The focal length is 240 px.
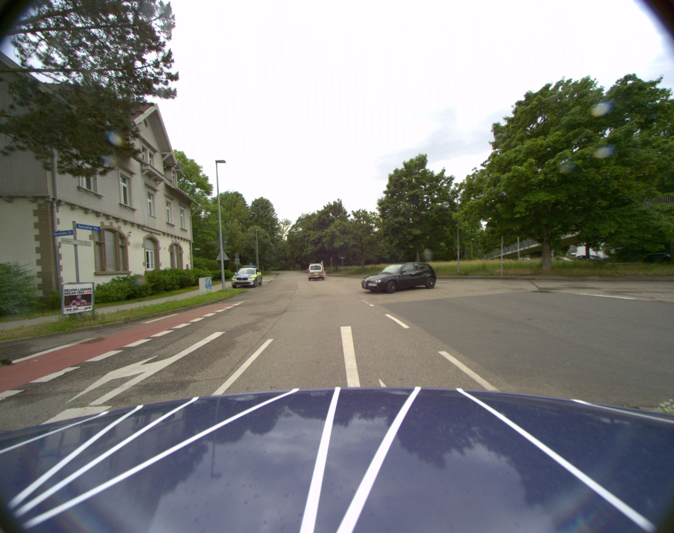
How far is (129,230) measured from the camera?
15.5 m

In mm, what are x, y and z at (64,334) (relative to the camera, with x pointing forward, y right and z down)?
(6418, -7432, 1777)

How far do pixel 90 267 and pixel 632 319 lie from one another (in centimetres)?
2089

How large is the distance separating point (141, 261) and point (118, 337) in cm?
1333

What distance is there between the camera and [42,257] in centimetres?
1000

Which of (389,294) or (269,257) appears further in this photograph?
(269,257)

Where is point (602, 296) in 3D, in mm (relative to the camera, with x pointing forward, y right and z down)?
(8842, 9875, 1008)

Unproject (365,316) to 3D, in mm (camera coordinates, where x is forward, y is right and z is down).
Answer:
(7335, 838, 1466)

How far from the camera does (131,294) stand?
1200 centimetres

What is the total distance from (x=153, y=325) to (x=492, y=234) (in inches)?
1006

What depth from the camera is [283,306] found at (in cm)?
978

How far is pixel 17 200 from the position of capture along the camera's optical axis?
9.74 meters

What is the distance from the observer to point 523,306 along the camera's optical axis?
25.3 ft

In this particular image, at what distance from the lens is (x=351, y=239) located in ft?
107

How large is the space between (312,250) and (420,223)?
24.6 m

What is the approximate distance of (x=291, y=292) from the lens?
1478cm

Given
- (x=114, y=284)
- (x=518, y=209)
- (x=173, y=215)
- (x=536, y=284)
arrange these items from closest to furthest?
1. (x=114, y=284)
2. (x=536, y=284)
3. (x=518, y=209)
4. (x=173, y=215)

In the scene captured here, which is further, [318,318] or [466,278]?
[466,278]

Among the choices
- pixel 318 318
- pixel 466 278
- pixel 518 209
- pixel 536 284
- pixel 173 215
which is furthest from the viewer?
pixel 173 215

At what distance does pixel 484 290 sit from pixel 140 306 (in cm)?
1659

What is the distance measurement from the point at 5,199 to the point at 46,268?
301 cm

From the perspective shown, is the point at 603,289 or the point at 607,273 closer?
the point at 603,289

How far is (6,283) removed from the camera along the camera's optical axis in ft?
27.0
